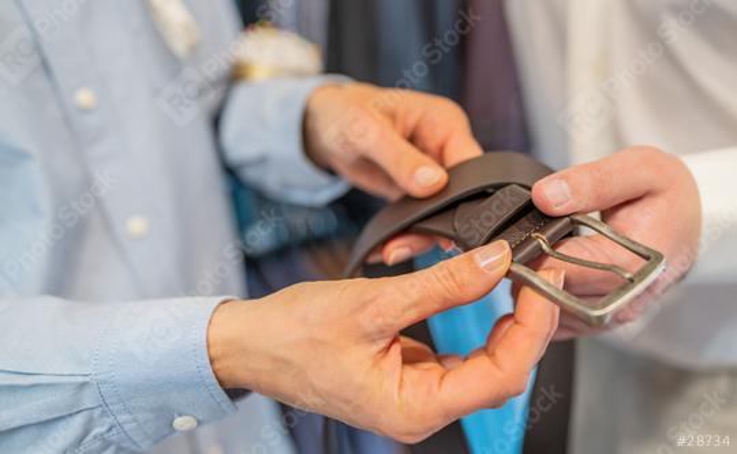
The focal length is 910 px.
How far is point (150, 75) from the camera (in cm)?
50.8
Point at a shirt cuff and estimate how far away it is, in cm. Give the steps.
Position in the image: (160, 368)
Opposite edges: (152, 446), (161, 300)
Span in pixels = sqrt((161 - 152)^2 + (446 - 300)^2) = 146 px
True span: about 6.1 cm
Depth = focal length * true span / span in pixels = 910 * 6.1 / 146 = 38.0 cm
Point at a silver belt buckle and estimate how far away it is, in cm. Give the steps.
Position in the image: (612, 299)
Opposite edges: (511, 277), (665, 269)
Span in pixels = sqrt((665 - 511)^2 + (277 - 269)^2) = 154 px
True span: about 5.6 cm
Depth = focal length * true span / span in pixels = 910 * 5.6 / 154 = 33.1 cm
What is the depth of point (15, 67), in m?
0.441
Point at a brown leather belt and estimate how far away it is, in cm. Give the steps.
Position in the image: (512, 220)
Opposite edges: (403, 198), (657, 274)
Span in pixels = sqrt((657 - 403)^2 + (274 - 198)^2) = 265 px
True span: about 11.4 cm
Depth = focal length * true span / span in pixels = 910 * 11.4 / 265 = 39.1 cm
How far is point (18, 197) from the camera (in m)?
0.442
